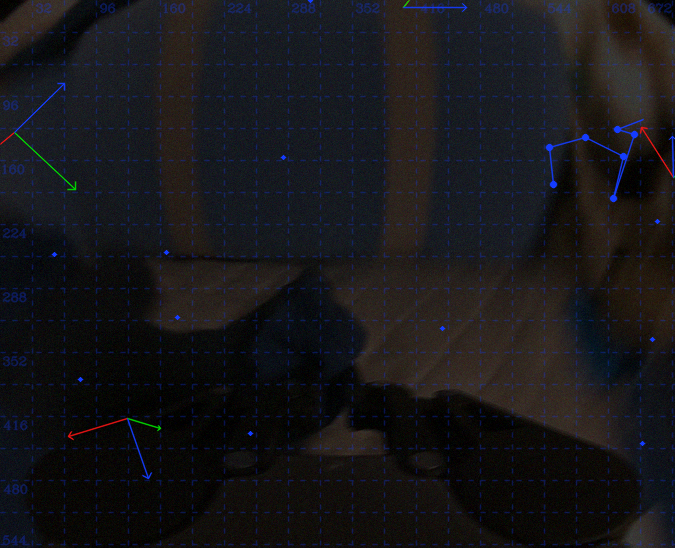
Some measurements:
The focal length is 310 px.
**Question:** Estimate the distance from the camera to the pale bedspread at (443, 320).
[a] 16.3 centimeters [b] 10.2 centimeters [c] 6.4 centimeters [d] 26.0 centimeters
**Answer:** [d] 26.0 centimeters

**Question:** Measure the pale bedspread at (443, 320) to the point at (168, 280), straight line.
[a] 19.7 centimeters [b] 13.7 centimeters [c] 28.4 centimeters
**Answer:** [c] 28.4 centimeters

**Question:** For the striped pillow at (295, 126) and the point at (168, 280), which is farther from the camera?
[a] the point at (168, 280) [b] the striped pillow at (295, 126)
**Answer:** [a] the point at (168, 280)

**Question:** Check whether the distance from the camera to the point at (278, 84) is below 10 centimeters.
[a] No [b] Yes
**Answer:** [a] No

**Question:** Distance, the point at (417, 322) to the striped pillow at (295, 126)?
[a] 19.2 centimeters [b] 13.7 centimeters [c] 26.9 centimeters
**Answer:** [a] 19.2 centimeters

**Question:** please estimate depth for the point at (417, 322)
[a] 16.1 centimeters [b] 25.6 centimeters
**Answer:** [b] 25.6 centimeters

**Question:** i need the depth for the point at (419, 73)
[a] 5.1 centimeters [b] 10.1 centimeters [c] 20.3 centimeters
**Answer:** [c] 20.3 centimeters

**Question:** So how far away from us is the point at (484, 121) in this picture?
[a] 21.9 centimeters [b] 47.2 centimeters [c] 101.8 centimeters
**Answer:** [a] 21.9 centimeters

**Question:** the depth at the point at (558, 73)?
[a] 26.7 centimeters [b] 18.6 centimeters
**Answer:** [b] 18.6 centimeters

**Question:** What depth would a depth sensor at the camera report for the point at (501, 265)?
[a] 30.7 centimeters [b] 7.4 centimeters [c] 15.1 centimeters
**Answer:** [a] 30.7 centimeters

